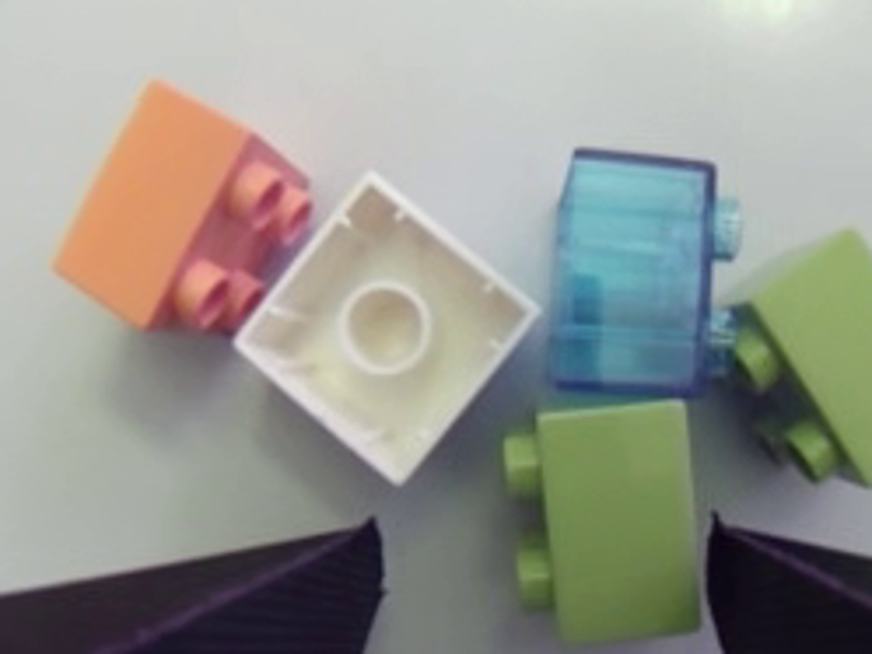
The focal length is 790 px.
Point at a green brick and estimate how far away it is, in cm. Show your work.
Pixel: (611, 515)
Endpoints: (533, 532), (690, 515)
Size in the image = √((690 − 533)² + (532 − 515)²) = 158 px
True size ≈ 2.0 cm
Depth = focal length × true size ÷ size in the image = 790 × 2.0 ÷ 158 = 10.0 cm
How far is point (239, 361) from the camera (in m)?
0.129
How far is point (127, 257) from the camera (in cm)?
9.9
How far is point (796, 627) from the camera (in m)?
0.078
